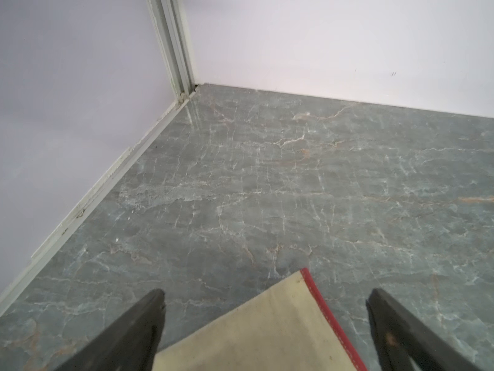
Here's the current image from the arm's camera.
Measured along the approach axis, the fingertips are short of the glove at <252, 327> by 2.9 cm.
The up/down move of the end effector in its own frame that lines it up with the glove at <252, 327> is 7.0 cm down.
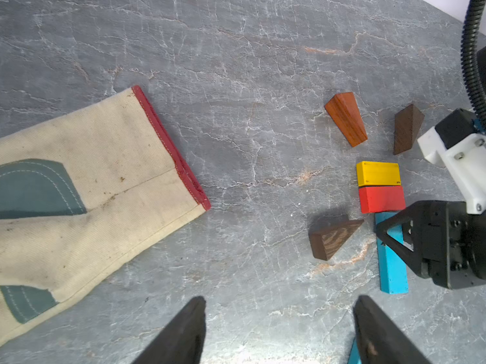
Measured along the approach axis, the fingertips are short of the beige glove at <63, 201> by 9.2 cm.
